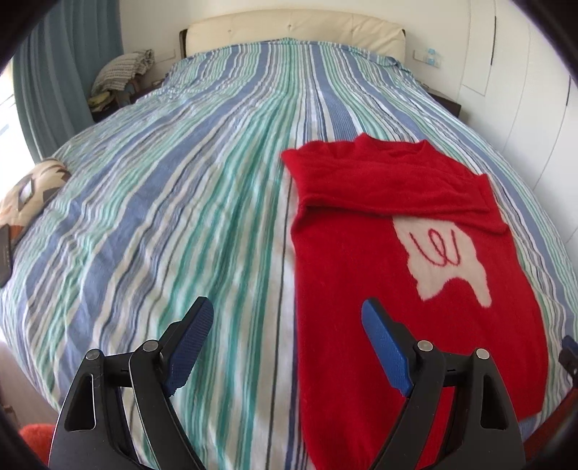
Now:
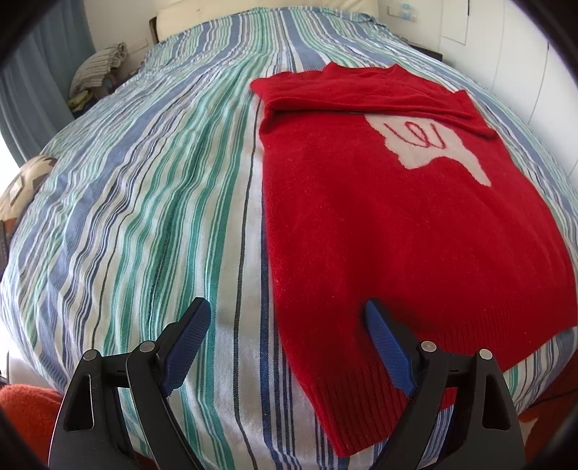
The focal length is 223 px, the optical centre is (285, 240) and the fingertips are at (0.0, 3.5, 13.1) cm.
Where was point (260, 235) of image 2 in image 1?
[292, 358]
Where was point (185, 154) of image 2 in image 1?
[214, 240]
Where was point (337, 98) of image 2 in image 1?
[369, 196]
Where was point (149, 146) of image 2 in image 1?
[173, 212]
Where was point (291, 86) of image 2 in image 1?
[325, 171]
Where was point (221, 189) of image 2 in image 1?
[254, 300]
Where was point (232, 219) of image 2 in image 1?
[266, 337]
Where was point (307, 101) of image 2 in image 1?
[342, 202]
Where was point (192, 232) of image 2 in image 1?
[230, 345]
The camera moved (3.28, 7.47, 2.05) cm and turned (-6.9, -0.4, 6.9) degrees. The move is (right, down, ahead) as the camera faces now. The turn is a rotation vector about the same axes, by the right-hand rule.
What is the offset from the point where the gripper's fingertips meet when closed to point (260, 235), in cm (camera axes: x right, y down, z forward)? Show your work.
In image 1: (292, 358)
Lens distortion: too large to triangulate
Depth ≈ 14.6 cm
Right of the camera = (x − centre x) × depth / focal length = (260 − 285) × 14.6 / 223 = -1.6 cm
Down from the camera = (y − centre y) × depth / focal length = (235 − 240) × 14.6 / 223 = -0.3 cm
Offset = (right, down, depth) − fingertips = (-1.6, -0.3, 14.6) − (0.0, 3.5, 13.1) = (-1.6, -3.8, 1.5) cm
Between the fingers? no
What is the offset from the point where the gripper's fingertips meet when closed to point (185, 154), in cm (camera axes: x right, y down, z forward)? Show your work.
In image 1: (214, 240)
Lens distortion: too large to triangulate
Depth ≈ 21.2 cm
Right of the camera ≈ -10.8 cm
Down from the camera ≈ -9.3 cm
Offset = (right, down, depth) − fingertips = (-10.8, -9.3, 21.2) − (0.0, 3.5, 13.1) = (-10.8, -12.8, 8.1) cm
Between the fingers? no
